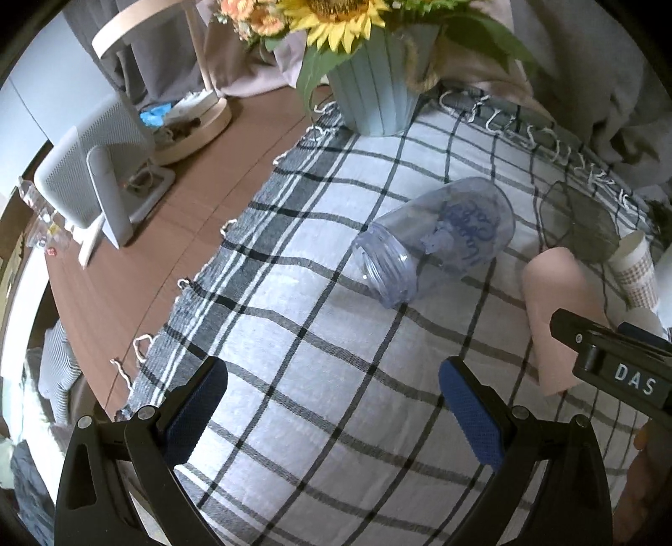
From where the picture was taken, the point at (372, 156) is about 27.1 centimeters away.
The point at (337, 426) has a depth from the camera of 16.8 centimeters.
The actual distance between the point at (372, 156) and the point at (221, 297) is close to 22.5 centimeters.
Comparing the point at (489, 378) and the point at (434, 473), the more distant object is the point at (489, 378).
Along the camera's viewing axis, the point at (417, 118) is 30.0 centimeters out.
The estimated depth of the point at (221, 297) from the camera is 21.9 centimeters.
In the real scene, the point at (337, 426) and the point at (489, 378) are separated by 12.3 centimeters, point to point.
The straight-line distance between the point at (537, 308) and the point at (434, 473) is 15.2 centimeters.
